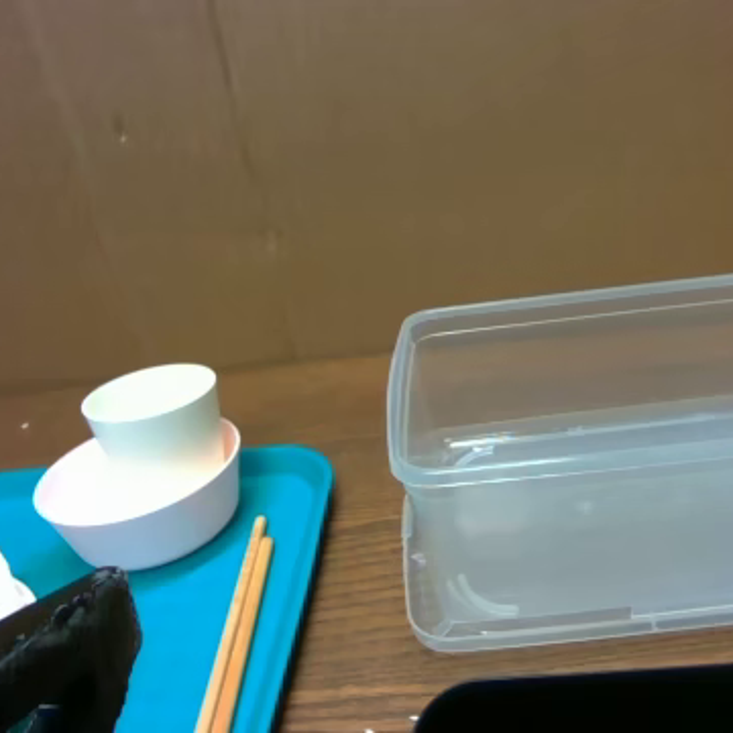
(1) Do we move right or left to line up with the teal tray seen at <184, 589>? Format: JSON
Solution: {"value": "left"}
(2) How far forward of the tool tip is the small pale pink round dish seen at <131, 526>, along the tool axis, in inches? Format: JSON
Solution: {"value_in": 8.5}
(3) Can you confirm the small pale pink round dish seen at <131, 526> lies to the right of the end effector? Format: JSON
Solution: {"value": false}
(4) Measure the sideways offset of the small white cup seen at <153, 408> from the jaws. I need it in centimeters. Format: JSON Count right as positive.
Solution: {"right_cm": -18.2}
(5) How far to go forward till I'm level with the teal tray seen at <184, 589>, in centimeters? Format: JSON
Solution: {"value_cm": 21.0}
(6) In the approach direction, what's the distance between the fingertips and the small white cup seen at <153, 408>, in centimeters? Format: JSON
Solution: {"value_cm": 28.1}
